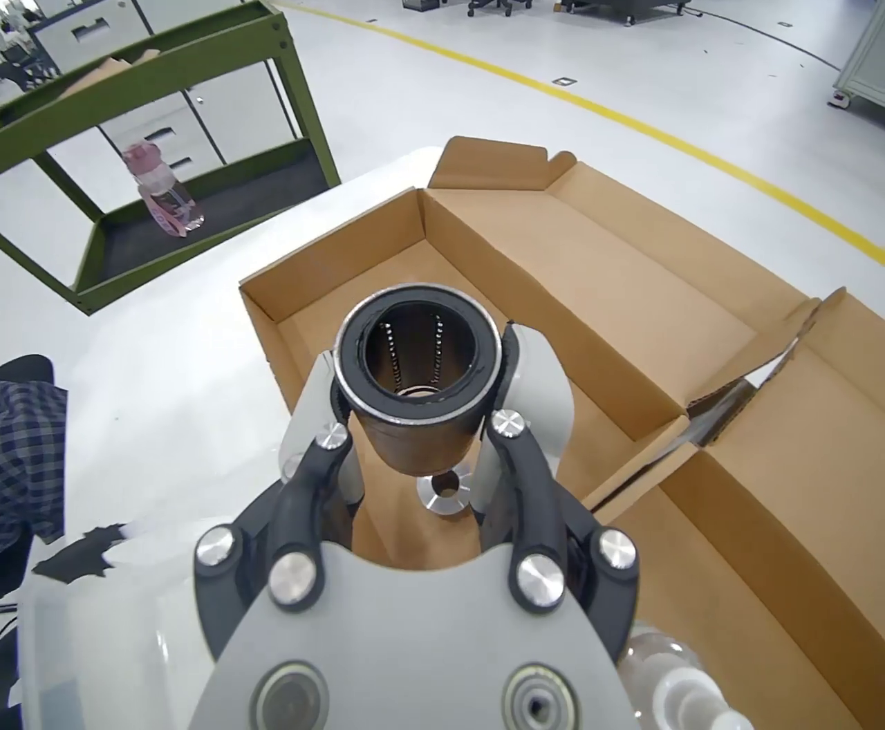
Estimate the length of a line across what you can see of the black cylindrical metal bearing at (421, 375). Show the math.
True size: about 5.2 cm
Opposite edges: (355, 413), (499, 332)
Size in the image = sqrt((499 - 355)^2 + (413 - 332)^2) = 165 px
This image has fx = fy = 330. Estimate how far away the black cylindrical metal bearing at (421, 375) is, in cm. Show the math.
Distance = focal length * true size / size in the image = 330 * 5.2 / 165 = 10.4 cm
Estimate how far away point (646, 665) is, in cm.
11.4
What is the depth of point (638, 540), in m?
0.214
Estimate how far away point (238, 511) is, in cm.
27.5
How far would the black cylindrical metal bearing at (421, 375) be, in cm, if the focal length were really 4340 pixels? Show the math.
Distance = focal length * true size / size in the image = 4340 * 5.2 / 165 = 136.8 cm
